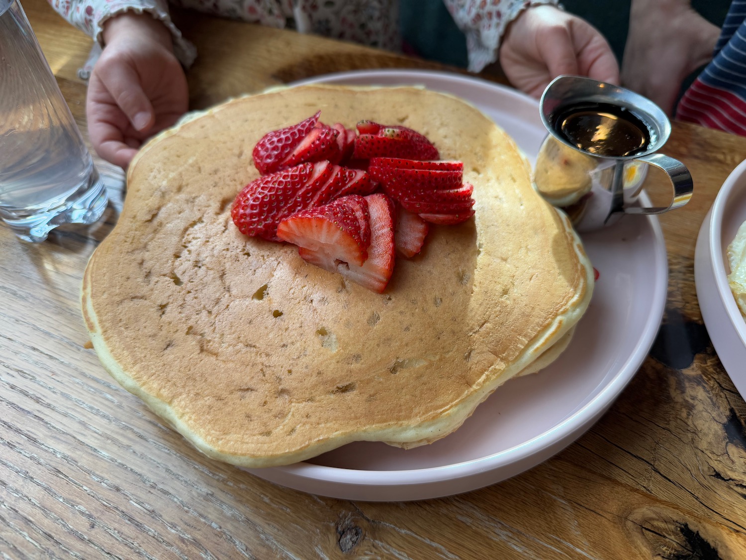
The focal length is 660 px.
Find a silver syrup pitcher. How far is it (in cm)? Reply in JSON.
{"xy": [602, 152], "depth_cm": 32.1}
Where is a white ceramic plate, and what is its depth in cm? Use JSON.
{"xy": [522, 398], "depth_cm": 30.3}
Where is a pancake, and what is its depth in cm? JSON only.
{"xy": [317, 325], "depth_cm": 29.7}
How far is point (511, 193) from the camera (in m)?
0.34
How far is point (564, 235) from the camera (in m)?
0.32
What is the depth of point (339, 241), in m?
0.29
